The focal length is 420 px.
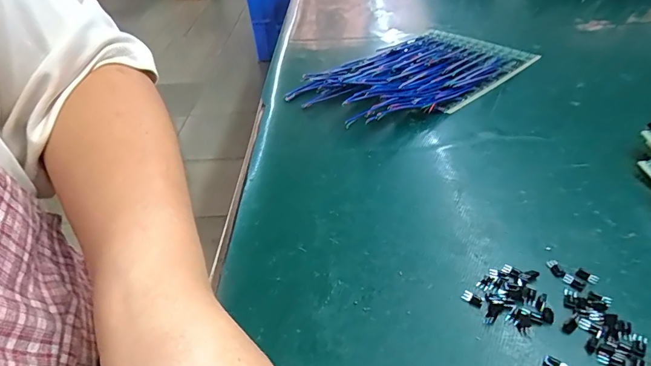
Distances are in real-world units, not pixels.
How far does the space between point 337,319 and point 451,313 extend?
0.219 feet

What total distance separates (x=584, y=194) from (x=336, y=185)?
0.628ft

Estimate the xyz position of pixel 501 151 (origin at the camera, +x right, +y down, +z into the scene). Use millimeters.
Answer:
(156, -28, 371)

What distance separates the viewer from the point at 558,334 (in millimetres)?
231

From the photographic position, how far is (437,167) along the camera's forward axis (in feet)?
1.179

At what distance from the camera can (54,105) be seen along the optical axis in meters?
0.232

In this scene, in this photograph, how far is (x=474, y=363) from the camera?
22.1cm

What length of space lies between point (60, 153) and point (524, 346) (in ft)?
0.899

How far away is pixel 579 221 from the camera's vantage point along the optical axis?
299mm

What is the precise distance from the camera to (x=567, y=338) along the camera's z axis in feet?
0.750

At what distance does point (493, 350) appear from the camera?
22.6 centimetres

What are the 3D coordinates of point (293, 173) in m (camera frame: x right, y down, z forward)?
(-0.027, -0.009, 0.361)

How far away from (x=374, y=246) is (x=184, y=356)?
175mm

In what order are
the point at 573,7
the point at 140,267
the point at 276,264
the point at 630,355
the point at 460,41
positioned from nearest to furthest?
the point at 140,267 → the point at 630,355 → the point at 276,264 → the point at 460,41 → the point at 573,7

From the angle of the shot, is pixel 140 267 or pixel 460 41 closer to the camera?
pixel 140 267

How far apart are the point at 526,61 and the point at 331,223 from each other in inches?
14.55

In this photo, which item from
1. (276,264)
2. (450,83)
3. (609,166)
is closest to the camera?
(276,264)

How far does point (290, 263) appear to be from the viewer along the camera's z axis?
281 millimetres

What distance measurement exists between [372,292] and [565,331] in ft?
0.355

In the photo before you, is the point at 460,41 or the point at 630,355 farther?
the point at 460,41

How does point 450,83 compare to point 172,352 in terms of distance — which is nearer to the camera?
point 172,352

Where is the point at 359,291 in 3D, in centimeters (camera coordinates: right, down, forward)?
(2.1, 6.8, 26.1)

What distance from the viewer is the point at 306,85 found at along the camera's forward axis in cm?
47.3
